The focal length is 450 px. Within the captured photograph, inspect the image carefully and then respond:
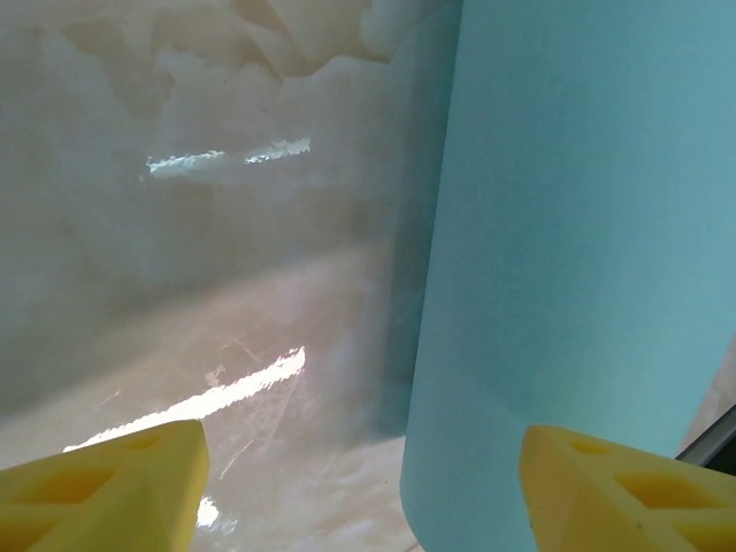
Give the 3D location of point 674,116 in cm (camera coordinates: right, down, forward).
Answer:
(5.8, -3.0, 8.2)

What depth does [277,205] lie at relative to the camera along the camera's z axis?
0.405 feet

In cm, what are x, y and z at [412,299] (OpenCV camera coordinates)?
(1.8, 0.7, 15.6)

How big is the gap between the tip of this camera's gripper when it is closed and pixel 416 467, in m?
0.059

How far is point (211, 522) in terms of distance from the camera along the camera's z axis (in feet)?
0.439

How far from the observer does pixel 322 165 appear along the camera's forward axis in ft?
0.419

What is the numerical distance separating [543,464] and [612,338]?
0.110 feet

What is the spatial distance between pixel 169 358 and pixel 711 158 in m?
0.127

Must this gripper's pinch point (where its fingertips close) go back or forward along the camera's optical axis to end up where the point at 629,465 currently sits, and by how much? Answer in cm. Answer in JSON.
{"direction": "back", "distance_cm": 2.2}

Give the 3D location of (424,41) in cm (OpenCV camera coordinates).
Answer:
(1.9, -7.2, 13.6)

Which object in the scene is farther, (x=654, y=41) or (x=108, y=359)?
(x=108, y=359)

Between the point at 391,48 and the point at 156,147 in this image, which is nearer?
the point at 156,147

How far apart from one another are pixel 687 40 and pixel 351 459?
14.4 centimetres

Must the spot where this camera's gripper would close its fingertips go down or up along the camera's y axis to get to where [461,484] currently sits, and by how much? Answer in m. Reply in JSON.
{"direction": "down", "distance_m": 0.024}

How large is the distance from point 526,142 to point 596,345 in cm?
4.7

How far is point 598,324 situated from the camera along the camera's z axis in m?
0.098

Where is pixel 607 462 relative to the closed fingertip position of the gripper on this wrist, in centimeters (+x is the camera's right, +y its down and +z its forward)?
(3.9, -0.5, -2.2)

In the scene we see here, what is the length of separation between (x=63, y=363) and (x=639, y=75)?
5.33 inches

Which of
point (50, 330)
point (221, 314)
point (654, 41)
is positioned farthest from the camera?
point (221, 314)

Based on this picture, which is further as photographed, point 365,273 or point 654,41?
point 365,273

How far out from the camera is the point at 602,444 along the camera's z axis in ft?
0.259

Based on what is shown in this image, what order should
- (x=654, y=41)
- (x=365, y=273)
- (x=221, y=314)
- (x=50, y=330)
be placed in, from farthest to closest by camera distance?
(x=365, y=273), (x=221, y=314), (x=50, y=330), (x=654, y=41)

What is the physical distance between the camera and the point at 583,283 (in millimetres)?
96

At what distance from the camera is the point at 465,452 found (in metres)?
0.124

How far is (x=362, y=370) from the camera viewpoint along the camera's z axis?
0.496 ft

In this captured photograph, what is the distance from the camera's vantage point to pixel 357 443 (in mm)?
157

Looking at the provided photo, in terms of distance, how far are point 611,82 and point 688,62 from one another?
0.039 feet
